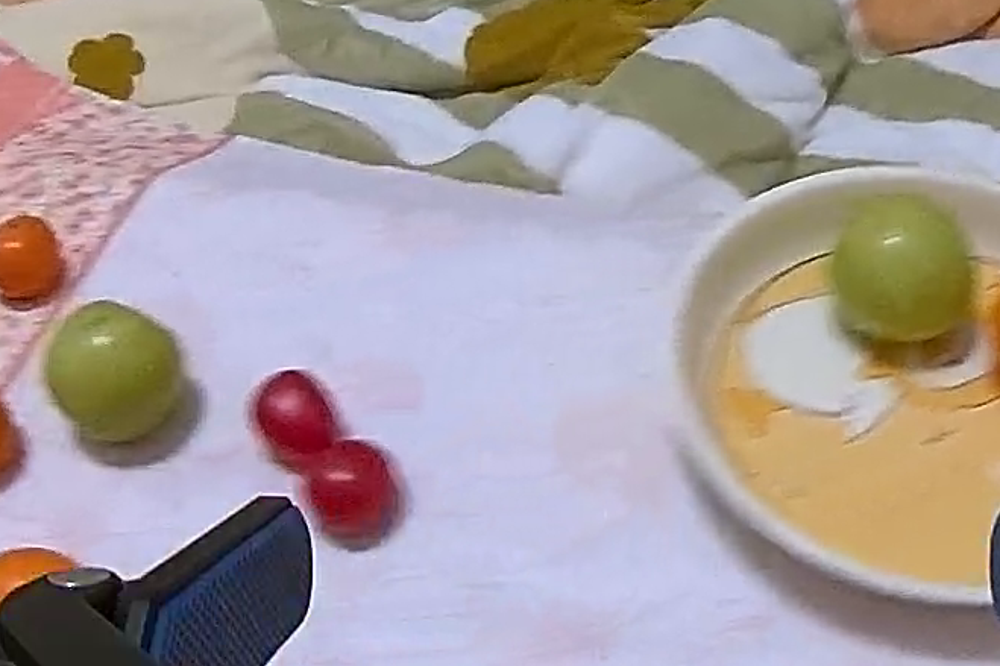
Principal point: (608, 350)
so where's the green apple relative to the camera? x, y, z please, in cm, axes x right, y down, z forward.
[9.2, 0.9, 39.7]
